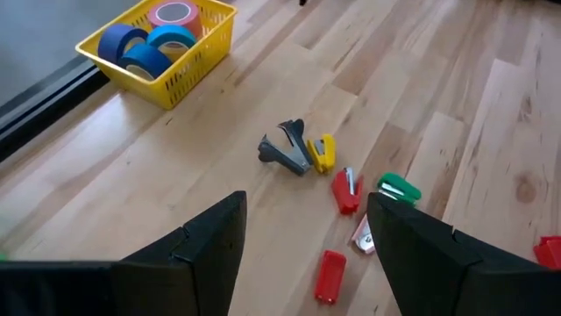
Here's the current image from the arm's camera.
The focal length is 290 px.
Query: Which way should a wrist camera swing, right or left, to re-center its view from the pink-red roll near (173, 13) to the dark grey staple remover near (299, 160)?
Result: right
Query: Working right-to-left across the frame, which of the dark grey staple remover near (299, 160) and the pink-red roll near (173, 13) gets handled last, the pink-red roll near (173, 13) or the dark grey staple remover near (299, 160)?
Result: the pink-red roll
